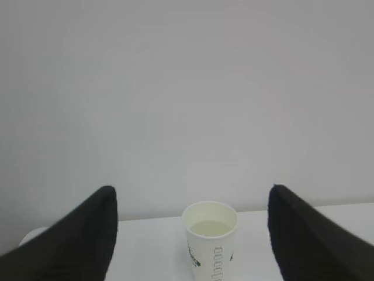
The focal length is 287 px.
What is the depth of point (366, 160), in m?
0.621
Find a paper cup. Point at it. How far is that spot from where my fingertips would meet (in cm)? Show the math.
Where the fingertips would meet: pixel (192, 206), depth ≈ 12.0 cm
Paper cup: pixel (210, 240), depth ≈ 38.4 cm
Ahead = object depth − fingertip depth = 38.4 − 12.0 = 26.4 cm
Right of the fingertips ≈ 2.9 cm
Down from the fingertips ≈ 11.4 cm
Total distance = √(ahead² + right² + down²) = √(26.4² + 2.9² + 11.4²) = 28.9 cm
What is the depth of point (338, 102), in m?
0.566
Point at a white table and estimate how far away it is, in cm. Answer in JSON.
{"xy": [152, 246], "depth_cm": 54.5}
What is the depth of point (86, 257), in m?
0.090
